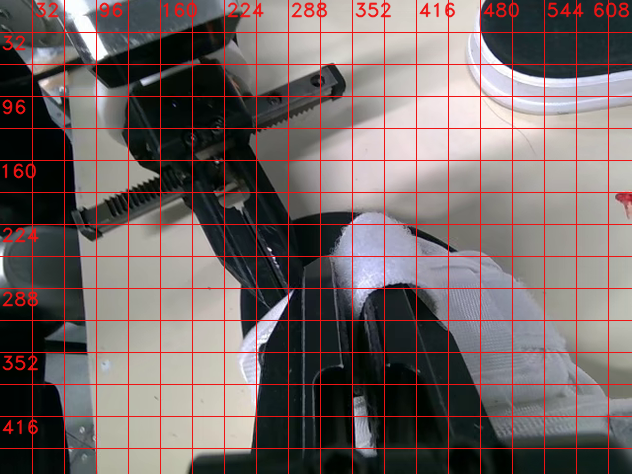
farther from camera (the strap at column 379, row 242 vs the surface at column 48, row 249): the surface at column 48, row 249
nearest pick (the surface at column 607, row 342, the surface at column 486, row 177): the surface at column 607, row 342
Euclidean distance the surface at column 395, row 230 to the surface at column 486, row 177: 4 inches
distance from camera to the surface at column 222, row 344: 7 inches
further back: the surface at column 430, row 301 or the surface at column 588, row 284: the surface at column 588, row 284
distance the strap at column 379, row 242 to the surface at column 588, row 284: 5 inches
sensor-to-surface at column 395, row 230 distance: 4 inches
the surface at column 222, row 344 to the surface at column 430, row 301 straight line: 4 inches
